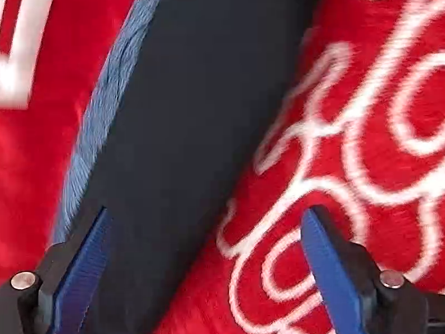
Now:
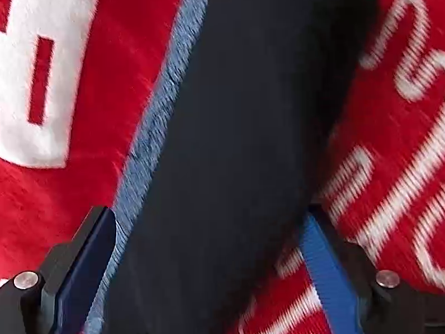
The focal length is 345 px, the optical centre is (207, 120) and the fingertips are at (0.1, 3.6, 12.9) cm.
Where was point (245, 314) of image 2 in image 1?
[223, 222]
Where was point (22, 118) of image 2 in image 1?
out of view
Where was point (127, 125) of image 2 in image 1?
[94, 59]
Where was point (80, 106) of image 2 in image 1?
[47, 42]
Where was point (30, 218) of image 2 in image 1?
out of view
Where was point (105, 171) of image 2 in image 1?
[69, 111]
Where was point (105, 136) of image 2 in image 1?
[71, 73]
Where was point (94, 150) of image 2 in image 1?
[59, 88]
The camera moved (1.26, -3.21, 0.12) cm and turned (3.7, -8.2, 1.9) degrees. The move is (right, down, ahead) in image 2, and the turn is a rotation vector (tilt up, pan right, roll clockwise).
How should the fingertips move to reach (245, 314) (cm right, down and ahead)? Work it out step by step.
Match in image 1: (223, 222)
Lens distortion: too large to triangulate
Estimated depth ≈ 13.5 cm
Right of the camera ≈ 1.7 cm
Down from the camera ≈ 8.6 cm
From the fingertips = (right, down, depth) − fingertips = (1.7, 8.6, 13.5) − (0.1, 3.6, 12.9) = (1.6, 5.0, 0.6) cm
Would the fingertips close on that exact spot? no
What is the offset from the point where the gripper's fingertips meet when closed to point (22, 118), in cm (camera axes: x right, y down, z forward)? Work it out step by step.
Match in image 1: out of view, so can't triangulate
Estimated depth ≈ 27.2 cm
Right of the camera ≈ -16.2 cm
Down from the camera ≈ -0.2 cm
From the fingertips = (right, down, depth) − fingertips = (-16.2, -0.2, 27.2) − (0.1, 3.6, 12.9) = (-16.3, -3.8, 14.3) cm
Would the fingertips close on that exact spot? no
